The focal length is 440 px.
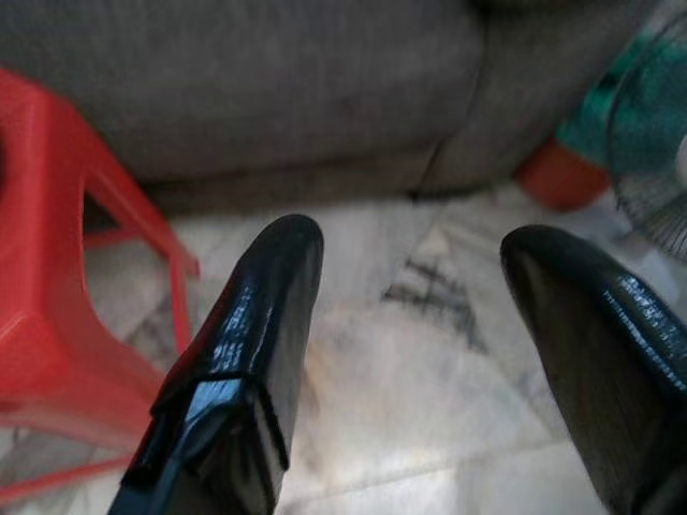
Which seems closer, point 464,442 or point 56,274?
point 56,274

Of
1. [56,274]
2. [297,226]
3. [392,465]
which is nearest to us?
[297,226]

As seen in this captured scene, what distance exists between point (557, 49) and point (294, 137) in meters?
0.36

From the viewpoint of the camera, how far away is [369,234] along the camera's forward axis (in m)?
0.82

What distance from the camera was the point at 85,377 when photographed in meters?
0.32

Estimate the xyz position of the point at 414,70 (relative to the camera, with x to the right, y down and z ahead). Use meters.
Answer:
(0.080, -0.214, 0.511)

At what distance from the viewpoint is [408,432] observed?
0.68 meters

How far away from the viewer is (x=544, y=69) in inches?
23.26

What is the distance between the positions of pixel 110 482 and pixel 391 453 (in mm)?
409

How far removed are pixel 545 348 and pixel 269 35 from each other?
0.44 metres

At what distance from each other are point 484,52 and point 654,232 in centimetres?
33.8

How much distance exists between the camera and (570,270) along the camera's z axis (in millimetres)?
74

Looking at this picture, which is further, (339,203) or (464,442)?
(339,203)

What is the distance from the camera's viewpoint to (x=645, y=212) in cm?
60.7

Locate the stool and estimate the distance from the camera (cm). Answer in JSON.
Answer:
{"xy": [55, 290], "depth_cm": 29.3}

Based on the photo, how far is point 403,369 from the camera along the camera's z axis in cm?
72.3

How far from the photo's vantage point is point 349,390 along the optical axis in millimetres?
697

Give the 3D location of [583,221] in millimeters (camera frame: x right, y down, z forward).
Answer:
(448, -61, 829)
